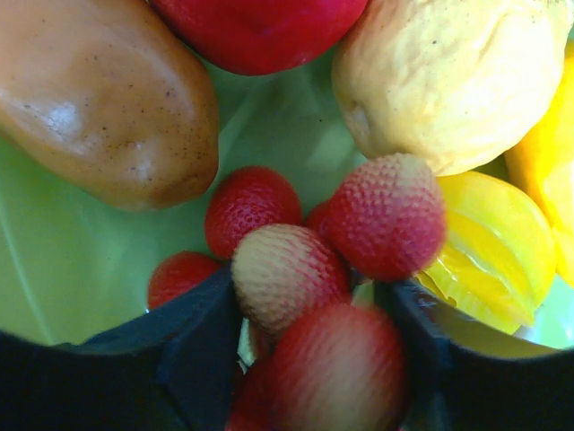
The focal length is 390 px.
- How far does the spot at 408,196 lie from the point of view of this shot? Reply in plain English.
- The spot at 408,196 sits about 10.4 centimeters away.
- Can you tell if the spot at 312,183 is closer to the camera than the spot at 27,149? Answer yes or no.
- no
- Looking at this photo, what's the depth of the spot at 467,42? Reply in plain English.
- Depth: 10.7 centimeters.
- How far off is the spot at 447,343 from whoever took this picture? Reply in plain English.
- 6.8 centimeters.
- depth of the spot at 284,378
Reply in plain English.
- Roughly 9.3 centimeters from the viewpoint.
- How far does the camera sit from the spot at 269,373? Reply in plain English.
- Maybe 9.8 centimeters.
